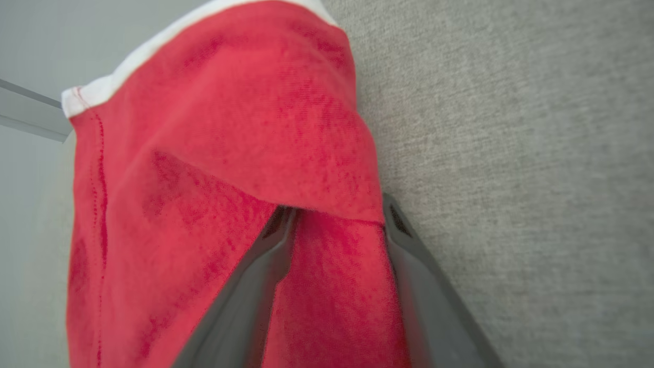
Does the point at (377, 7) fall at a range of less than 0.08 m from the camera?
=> no
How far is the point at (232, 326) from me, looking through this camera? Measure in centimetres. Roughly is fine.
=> 6 cm
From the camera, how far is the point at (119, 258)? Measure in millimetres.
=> 123 mm
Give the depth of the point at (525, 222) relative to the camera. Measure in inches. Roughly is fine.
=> 3 in
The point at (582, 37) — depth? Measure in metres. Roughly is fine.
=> 0.08 m
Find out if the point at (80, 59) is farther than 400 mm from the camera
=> yes
